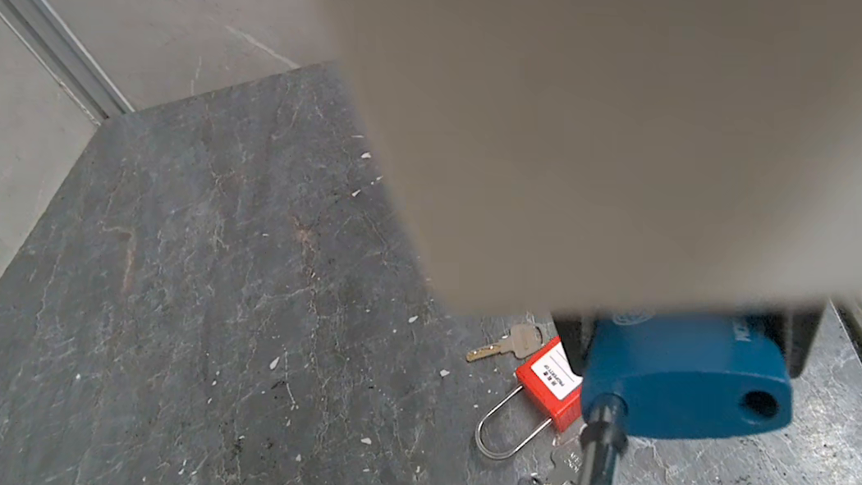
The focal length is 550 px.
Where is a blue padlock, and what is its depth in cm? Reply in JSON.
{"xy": [695, 372], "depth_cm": 10.0}
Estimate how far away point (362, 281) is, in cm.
42.2
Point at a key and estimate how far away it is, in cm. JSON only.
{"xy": [520, 340], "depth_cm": 35.5}
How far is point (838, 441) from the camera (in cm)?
27.6
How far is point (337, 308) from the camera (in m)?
0.41
